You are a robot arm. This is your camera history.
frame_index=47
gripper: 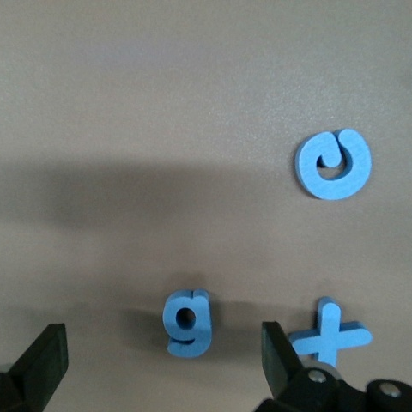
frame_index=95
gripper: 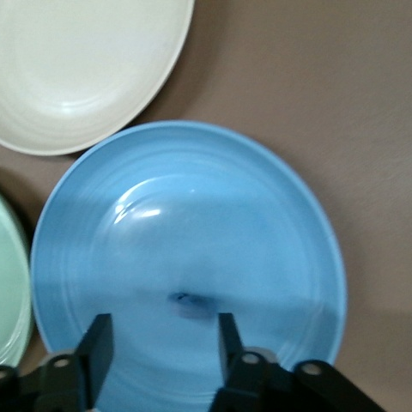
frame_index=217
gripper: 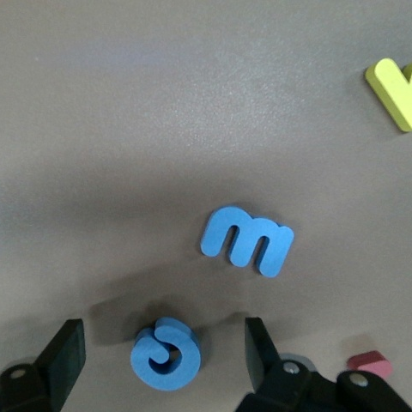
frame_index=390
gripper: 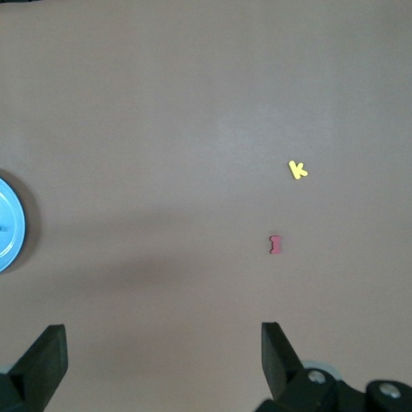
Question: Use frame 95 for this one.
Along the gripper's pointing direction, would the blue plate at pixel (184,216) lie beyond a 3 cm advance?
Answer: yes

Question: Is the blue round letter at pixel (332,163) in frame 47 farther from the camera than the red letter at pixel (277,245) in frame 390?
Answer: no

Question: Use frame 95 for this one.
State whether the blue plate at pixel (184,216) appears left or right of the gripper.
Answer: right

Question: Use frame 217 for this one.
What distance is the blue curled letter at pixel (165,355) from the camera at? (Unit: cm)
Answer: 15.1 cm

